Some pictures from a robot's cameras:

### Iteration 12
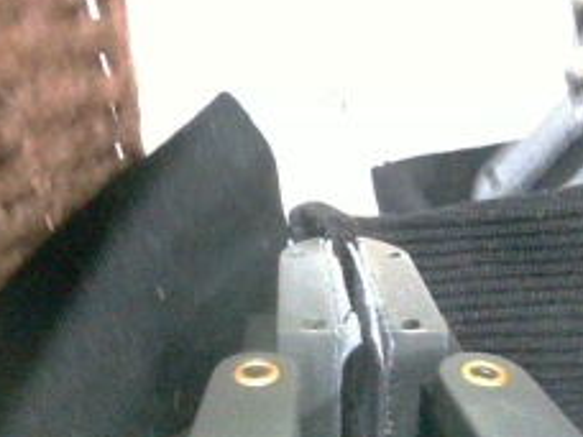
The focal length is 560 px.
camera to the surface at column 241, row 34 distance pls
About 20.0 cm
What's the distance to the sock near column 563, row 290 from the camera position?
About 10.6 cm

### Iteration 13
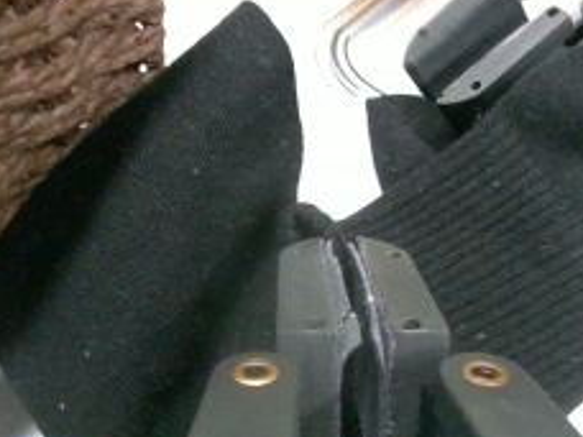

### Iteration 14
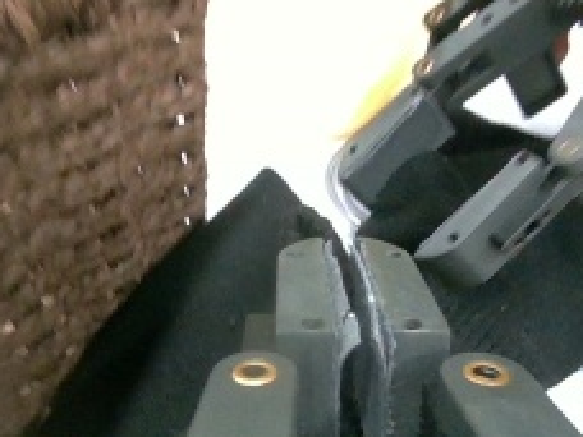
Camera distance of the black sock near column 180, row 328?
About 12.4 cm
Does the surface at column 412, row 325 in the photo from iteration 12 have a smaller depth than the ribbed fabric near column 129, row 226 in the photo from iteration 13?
Yes
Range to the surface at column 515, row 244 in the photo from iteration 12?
About 10.8 cm
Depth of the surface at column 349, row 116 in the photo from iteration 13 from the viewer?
About 18.5 cm
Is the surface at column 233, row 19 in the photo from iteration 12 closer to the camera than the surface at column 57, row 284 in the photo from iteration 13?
No
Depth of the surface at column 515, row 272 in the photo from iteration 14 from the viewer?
About 17.5 cm
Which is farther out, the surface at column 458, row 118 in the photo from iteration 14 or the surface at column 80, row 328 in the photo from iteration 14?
The surface at column 458, row 118 in the photo from iteration 14
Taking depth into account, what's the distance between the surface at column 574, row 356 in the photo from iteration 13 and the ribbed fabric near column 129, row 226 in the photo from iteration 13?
About 9.7 cm
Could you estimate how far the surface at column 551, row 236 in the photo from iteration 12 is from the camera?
About 10.5 cm
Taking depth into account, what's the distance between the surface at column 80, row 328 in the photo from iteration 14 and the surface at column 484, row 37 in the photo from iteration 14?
About 14.6 cm
